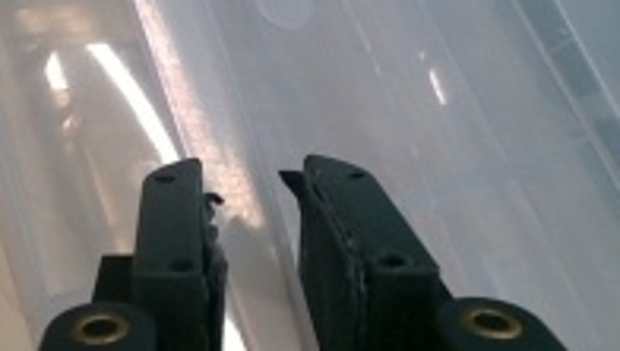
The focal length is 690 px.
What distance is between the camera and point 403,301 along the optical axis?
0.078 metres

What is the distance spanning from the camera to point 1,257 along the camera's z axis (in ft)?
0.828

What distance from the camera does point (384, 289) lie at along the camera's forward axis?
77 mm

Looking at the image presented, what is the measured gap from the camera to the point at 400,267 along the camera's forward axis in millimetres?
79

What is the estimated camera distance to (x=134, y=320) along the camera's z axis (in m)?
0.070

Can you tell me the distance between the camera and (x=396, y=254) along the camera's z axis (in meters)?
0.081

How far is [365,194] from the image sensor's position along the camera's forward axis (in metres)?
0.095
